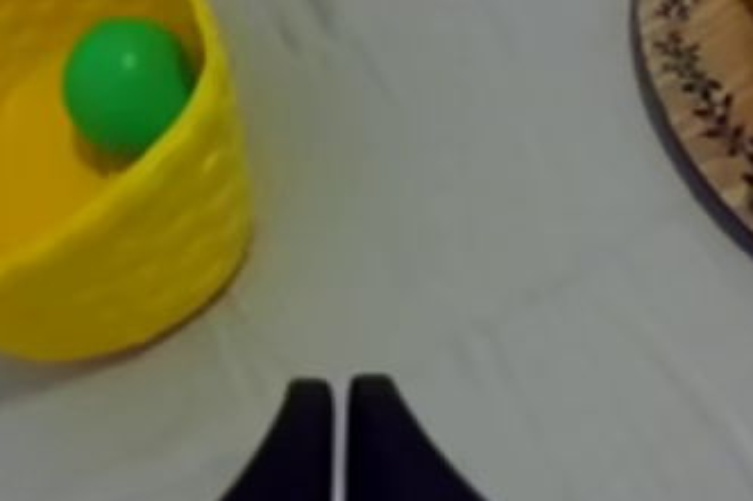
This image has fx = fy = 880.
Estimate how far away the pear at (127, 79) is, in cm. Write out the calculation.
Actual size ≈ 6.7 cm
Opposite edges: (78, 129), (174, 33)
Size in pixels = √((174 − 78)² + (129 − 33)²) = 136 px
Distance = focal length × actual size / size in pixels = 880 × 6.7 / 136 = 43.4 cm
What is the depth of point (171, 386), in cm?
41.1
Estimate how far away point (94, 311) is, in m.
0.366
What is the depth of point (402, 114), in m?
0.437
